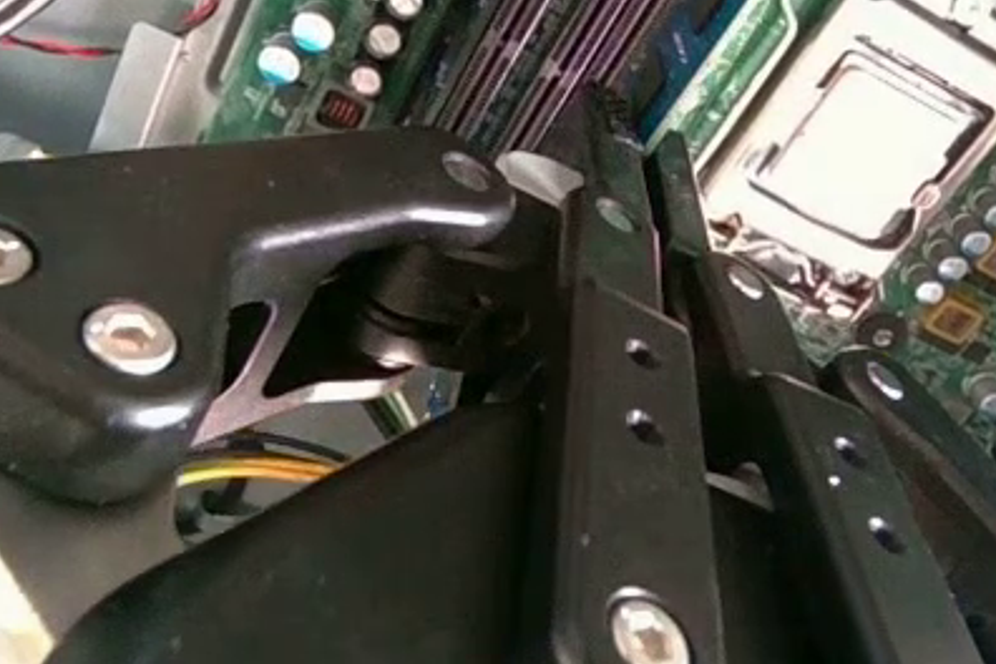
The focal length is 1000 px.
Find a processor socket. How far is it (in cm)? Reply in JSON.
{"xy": [889, 104], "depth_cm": 19.5}
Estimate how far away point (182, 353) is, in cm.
7.4
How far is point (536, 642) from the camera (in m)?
0.065
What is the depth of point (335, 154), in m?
0.108
